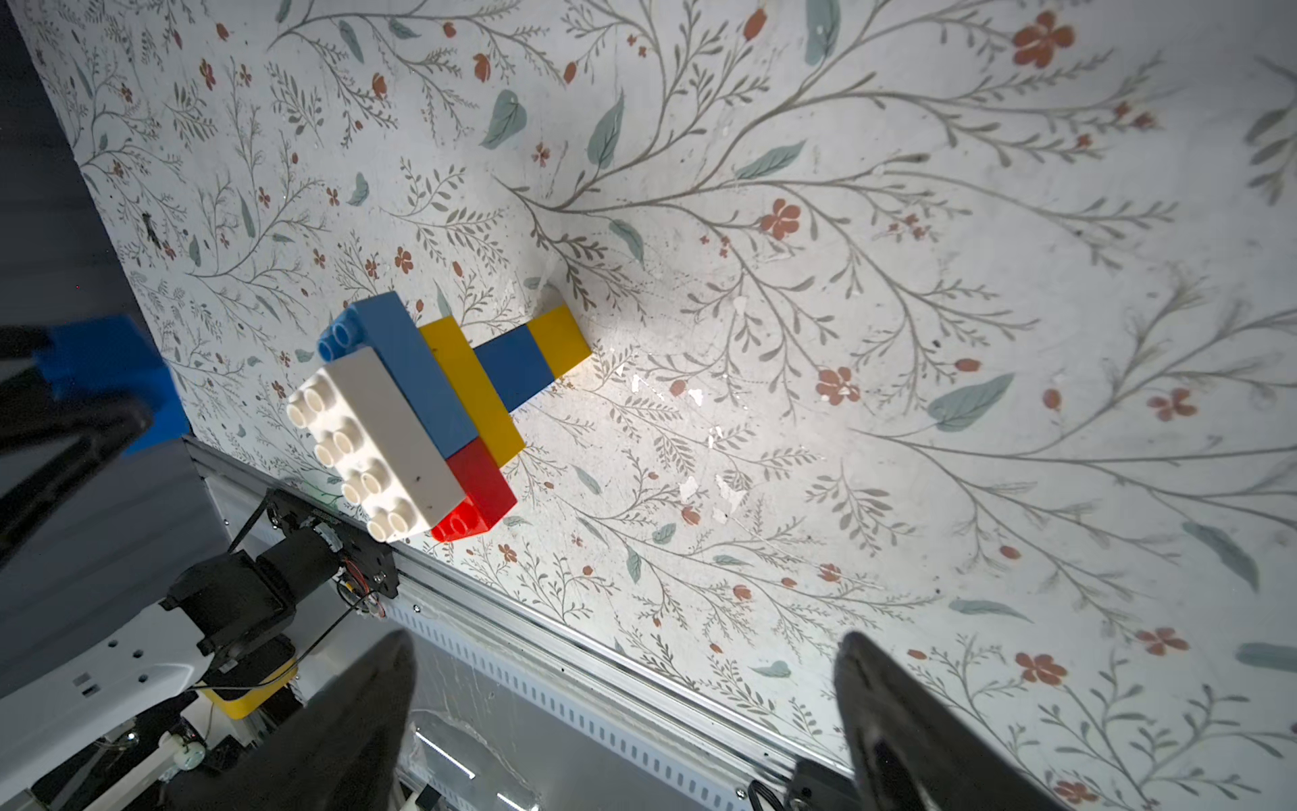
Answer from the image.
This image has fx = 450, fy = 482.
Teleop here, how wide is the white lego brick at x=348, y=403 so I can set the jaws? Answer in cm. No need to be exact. 3 cm
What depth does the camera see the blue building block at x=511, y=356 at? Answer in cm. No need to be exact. 22 cm
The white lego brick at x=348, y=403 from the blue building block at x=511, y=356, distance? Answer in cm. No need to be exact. 8 cm
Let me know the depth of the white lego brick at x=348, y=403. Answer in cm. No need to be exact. 15 cm
